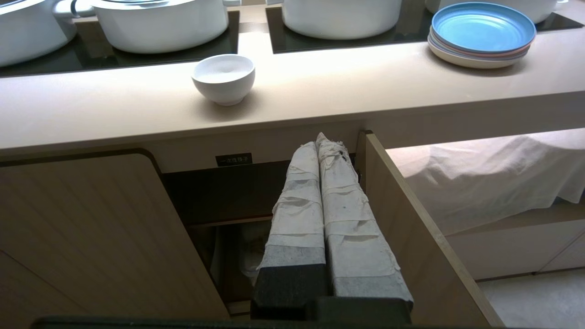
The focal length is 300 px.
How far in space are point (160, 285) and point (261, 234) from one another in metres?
0.38

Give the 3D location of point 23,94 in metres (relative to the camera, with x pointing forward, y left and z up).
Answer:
(0.603, 0.559, 0.150)

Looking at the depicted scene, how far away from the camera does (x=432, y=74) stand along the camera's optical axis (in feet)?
2.03

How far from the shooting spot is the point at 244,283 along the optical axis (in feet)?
3.75

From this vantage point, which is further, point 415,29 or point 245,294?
point 245,294

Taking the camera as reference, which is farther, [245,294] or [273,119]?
[245,294]

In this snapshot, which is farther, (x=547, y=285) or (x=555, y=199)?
(x=547, y=285)

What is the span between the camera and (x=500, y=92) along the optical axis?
0.56 m

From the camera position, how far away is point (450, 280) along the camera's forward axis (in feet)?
1.18

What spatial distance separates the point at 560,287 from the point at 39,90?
1.86 metres

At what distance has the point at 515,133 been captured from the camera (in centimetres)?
60.3

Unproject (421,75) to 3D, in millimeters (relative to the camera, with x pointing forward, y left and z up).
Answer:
(618, -270, 194)

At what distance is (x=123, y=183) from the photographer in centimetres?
56.0

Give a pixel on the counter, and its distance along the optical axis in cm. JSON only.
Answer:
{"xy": [114, 114], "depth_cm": 54.2}

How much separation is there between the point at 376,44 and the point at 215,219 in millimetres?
668

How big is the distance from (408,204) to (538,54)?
1.813 feet

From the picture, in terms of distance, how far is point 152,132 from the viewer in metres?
0.50

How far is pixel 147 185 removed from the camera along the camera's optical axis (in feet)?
1.88
